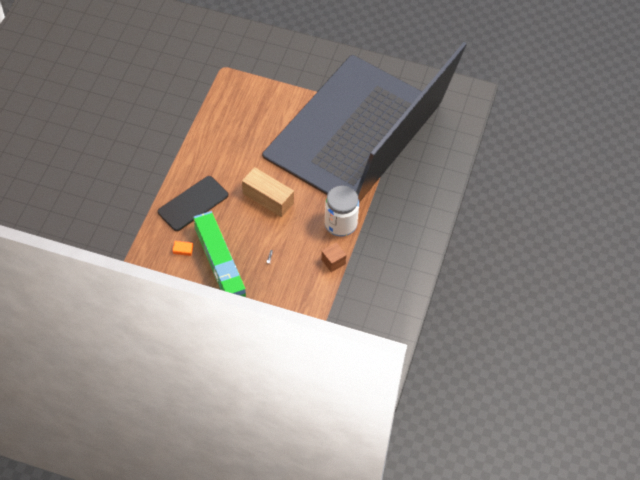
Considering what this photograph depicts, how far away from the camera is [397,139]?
2.497 metres

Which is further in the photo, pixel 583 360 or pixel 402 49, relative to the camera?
pixel 402 49

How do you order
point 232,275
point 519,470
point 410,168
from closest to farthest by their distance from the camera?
point 232,275
point 410,168
point 519,470

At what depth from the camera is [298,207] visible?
8.402 feet

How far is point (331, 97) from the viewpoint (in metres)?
2.711

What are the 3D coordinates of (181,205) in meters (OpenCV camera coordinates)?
(-0.292, -0.073, 2.546)

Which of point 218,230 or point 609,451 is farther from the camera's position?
point 609,451

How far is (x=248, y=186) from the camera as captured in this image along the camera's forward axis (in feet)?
8.324

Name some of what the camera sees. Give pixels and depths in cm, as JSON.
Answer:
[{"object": "box", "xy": [218, 254], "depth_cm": 243.9}]

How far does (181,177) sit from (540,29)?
5.114ft

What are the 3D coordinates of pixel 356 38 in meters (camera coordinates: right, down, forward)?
(0.111, -0.611, 3.661)

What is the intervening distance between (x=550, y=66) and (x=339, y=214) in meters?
1.414

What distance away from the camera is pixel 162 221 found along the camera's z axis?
2.533 m

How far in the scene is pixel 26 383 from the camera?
2461mm

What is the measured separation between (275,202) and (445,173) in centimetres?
38.6

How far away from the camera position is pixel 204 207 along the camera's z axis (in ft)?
8.349

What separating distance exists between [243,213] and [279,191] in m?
0.093

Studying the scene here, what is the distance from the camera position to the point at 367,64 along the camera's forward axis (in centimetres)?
276.6
